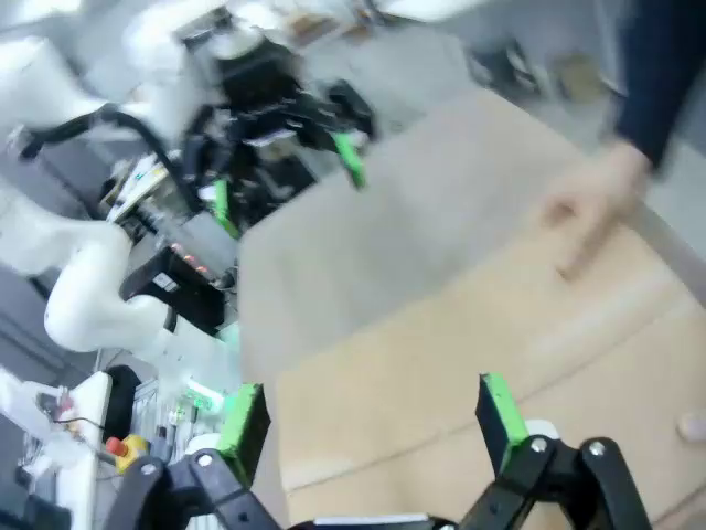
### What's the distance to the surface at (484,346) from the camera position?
11.4 in

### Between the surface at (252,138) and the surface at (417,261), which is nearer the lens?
the surface at (252,138)

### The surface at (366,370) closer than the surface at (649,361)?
no

